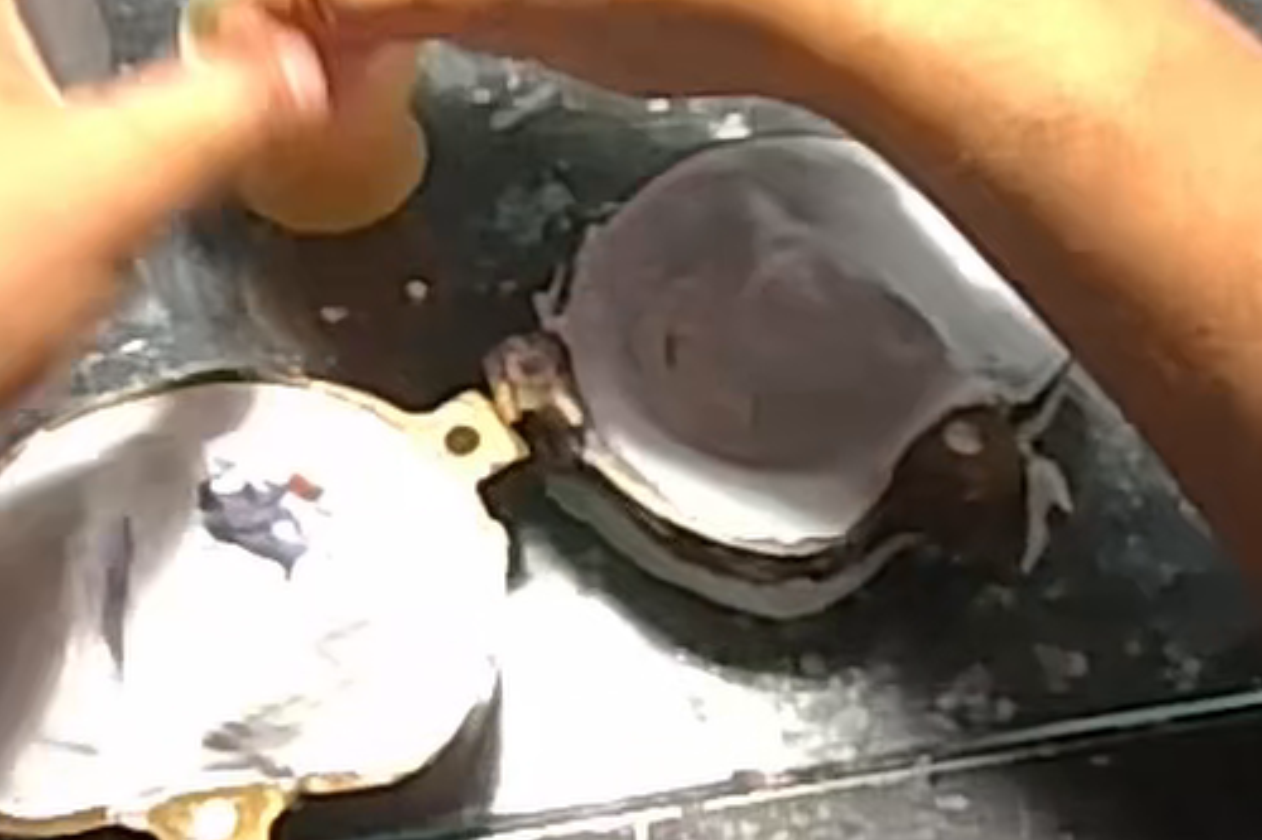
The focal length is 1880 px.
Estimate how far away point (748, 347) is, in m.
0.361
